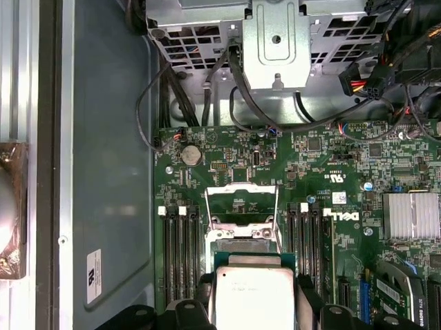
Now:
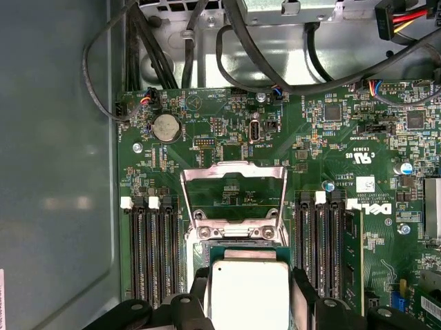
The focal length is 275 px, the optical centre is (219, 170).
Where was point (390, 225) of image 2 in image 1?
[358, 228]
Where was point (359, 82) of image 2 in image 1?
[333, 123]
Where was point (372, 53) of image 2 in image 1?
[344, 99]
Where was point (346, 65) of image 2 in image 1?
[325, 108]
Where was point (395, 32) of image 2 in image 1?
[354, 91]
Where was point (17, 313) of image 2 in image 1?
[106, 278]
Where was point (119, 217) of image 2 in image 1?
[155, 222]
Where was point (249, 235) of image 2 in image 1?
[252, 235]
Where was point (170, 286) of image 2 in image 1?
[193, 275]
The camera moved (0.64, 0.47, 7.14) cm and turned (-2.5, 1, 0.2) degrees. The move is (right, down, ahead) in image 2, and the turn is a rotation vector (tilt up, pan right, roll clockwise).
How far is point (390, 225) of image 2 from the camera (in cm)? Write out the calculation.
Match in image 1: (358, 228)
Lens distortion: small
Corrected for the turn = (358, 228) rotated by (2.5, -1, -0.2) degrees = (351, 215)
Disparity in x = 351 - 390 = -39 px
Pixels from centre = 351 - 219 = 132 px
Depth = (focal length × move right - pixels from centre × move ahead) / disparity = (275 × 0.64 - 132 × 7.14) / (-39) = (176 - 942.48) / (-39) = -766.48 / (-39) = 19.7 cm
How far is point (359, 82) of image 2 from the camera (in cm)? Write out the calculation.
Match in image 1: (333, 123)
Lens distortion: small
Corrected for the turn = (333, 123) rotated by (2.5, -1, -0.2) degrees = (328, 111)
Disparity in x = 328 - 359 = -31 px
Pixels from centre = 328 - 219 = 109 px
Depth = (focal length × move right - pixels from centre × move ahead) / disparity = (275 × 0.64 - 109 × 7.14) / (-31) = (176 - 778.26) / (-31) = -602.26 / (-31) = 19.4 cm
